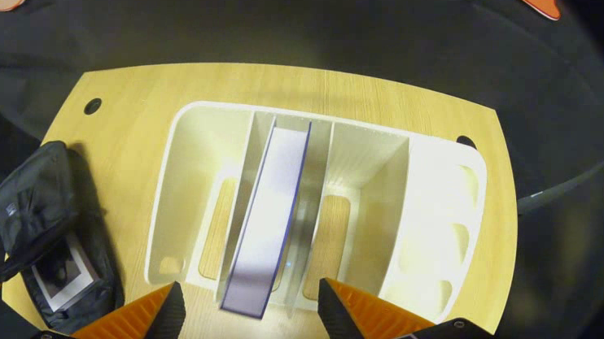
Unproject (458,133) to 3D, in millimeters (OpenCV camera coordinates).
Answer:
(335, -87, 473)

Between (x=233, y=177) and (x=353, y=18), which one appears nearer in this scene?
(x=353, y=18)

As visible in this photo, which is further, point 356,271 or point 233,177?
point 233,177

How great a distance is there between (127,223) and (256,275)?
346 mm

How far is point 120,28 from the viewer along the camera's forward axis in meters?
0.329

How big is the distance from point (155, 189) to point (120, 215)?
8.8cm

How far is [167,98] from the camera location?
1.554 feet

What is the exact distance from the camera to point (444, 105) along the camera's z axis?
1.621 ft

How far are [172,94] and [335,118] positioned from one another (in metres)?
0.393

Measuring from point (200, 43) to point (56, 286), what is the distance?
593mm

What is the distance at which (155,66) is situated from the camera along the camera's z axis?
51.0cm

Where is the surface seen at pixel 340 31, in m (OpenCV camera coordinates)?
(0.071, -0.233, 0.341)

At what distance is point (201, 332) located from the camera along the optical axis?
31.3 centimetres

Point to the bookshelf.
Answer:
[436, 202]

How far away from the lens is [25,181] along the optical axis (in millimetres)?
307

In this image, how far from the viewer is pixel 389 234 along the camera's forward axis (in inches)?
10.14

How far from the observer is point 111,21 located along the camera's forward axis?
30.5cm
